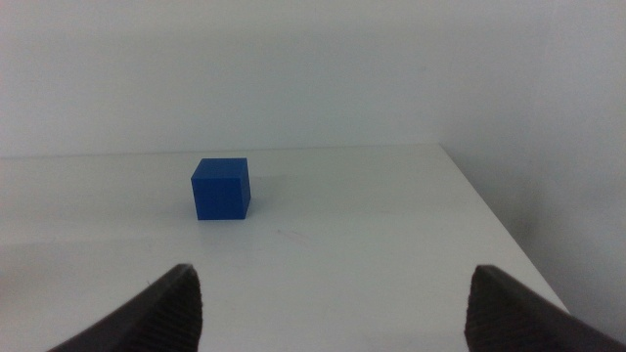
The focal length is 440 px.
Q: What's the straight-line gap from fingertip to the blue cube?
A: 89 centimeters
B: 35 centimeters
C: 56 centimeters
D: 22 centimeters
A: B
